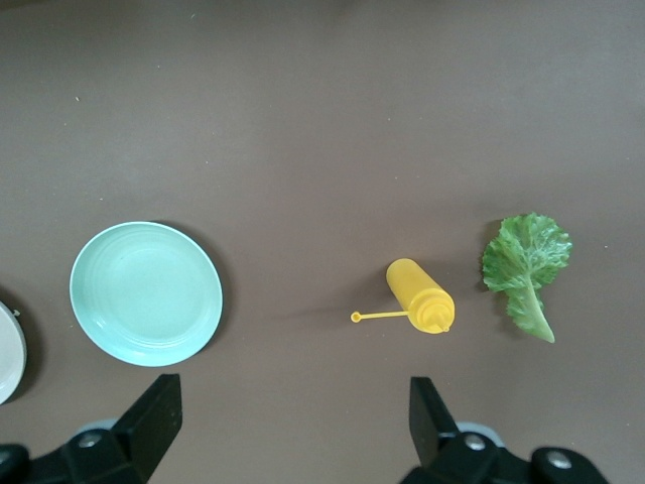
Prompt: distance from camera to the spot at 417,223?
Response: 51.8 centimeters or so.

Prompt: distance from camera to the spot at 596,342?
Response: 55.6 centimeters or so.

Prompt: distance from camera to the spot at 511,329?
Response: 55.1 centimeters or so.

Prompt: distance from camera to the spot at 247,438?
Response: 57.9 centimeters or so.

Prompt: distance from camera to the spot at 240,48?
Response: 47.4 centimeters or so.

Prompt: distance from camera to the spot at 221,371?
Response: 55.7 centimeters or so.

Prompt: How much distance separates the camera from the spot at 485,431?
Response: Depth: 56.2 centimeters.

